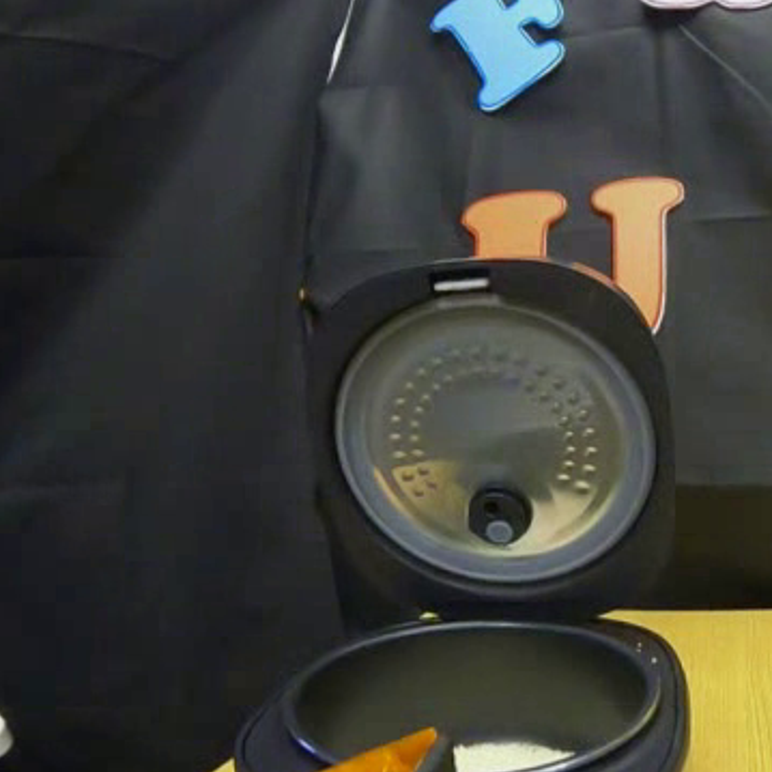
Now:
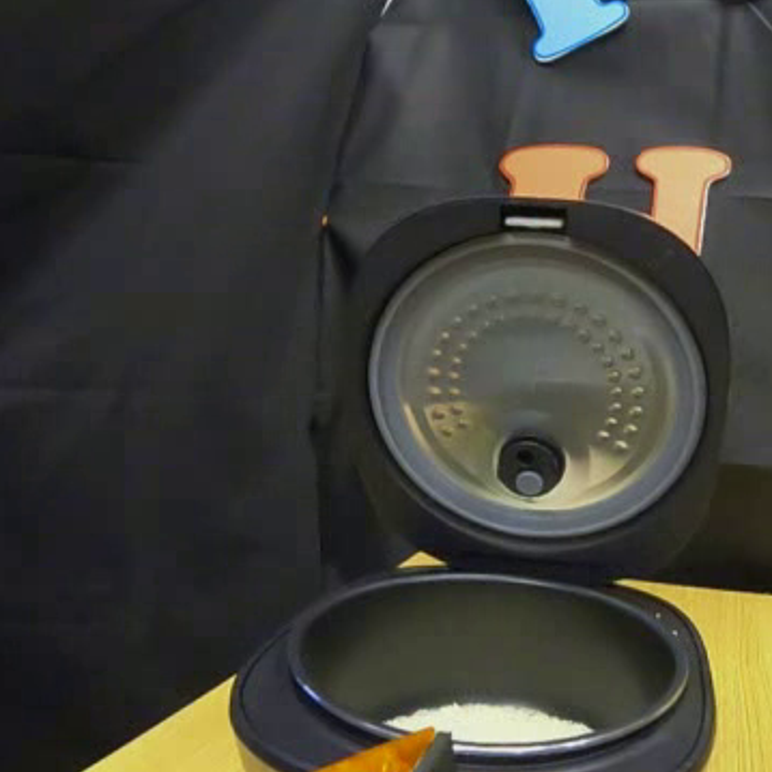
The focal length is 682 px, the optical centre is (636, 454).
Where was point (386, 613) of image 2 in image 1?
[377, 667]
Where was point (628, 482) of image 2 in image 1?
[595, 520]
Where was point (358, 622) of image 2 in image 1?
[352, 677]
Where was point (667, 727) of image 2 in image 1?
[641, 746]
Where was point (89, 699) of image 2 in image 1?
[137, 771]
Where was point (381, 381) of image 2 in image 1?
[349, 451]
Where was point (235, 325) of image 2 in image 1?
[230, 401]
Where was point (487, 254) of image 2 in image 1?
[425, 320]
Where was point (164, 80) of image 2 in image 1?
[126, 171]
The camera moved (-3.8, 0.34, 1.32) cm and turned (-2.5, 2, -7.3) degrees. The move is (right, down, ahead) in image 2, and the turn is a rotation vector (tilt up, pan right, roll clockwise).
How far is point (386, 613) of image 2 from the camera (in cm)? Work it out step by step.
Match in image 1: (377, 667)
Lens distortion: too large to triangulate
Estimated depth ≈ 34.5 cm
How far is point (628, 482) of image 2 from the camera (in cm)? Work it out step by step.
Match in image 1: (595, 520)
Lens distortion: too large to triangulate
Estimated depth ≈ 38.6 cm
